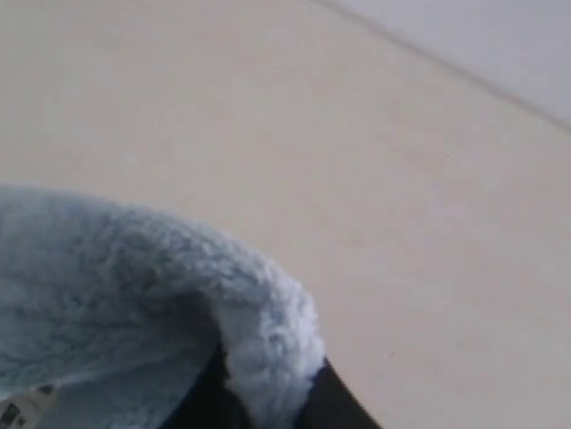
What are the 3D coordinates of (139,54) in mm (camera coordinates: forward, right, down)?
(297, -74, -82)

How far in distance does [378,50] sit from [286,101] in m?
0.067

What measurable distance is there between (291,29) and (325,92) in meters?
0.040

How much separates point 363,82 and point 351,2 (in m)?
0.043

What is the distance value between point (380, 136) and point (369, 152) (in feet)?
0.041

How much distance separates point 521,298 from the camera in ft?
1.094

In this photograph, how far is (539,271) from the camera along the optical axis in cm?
34.0

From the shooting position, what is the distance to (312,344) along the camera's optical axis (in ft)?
0.346

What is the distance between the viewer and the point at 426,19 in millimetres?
316

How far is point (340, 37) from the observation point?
334 millimetres

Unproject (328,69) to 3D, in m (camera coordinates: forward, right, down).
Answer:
(0.327, 0.024, -0.081)

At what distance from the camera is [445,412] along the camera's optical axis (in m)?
0.307

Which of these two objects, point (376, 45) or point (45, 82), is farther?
point (376, 45)

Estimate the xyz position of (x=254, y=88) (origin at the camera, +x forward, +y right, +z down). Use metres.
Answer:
(0.312, -0.017, -0.067)

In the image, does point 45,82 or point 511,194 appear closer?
point 45,82

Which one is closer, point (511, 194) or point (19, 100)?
point (19, 100)

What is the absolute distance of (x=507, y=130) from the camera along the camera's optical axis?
353 mm

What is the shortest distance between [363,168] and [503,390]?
140 mm

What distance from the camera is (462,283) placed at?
1.065 feet

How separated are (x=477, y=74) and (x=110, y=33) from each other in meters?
0.208

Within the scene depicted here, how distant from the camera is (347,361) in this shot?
297 mm
